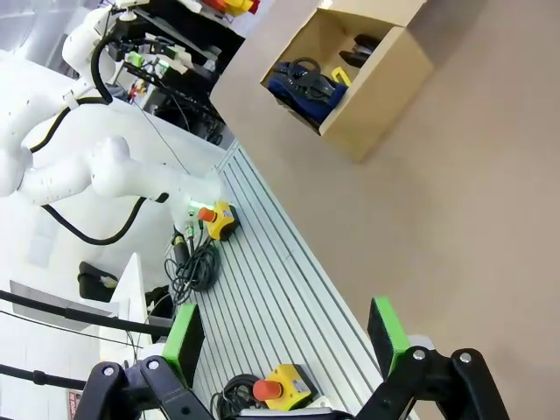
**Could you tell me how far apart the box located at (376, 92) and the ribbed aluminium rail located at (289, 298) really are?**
441 mm or so.

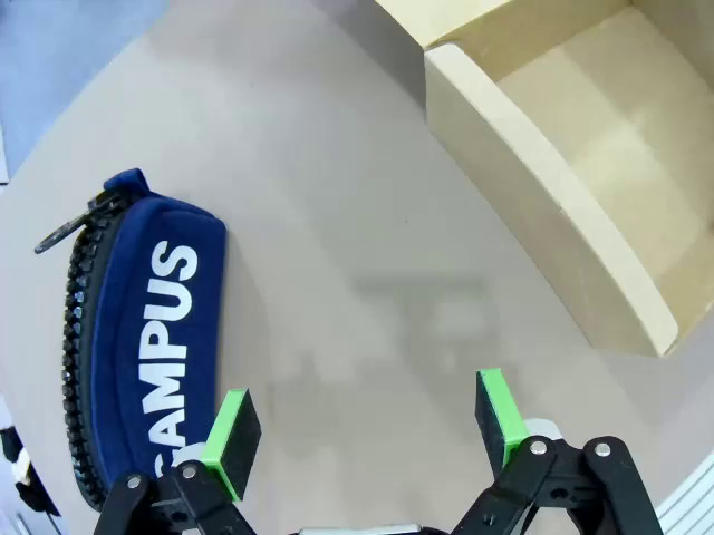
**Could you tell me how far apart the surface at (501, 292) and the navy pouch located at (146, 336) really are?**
208 mm or so.

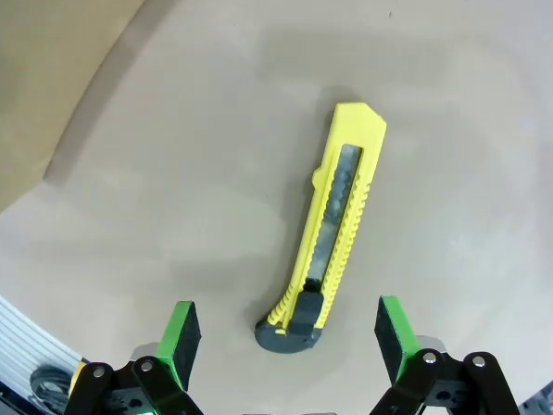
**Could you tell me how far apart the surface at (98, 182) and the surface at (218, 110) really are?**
72 mm or so.

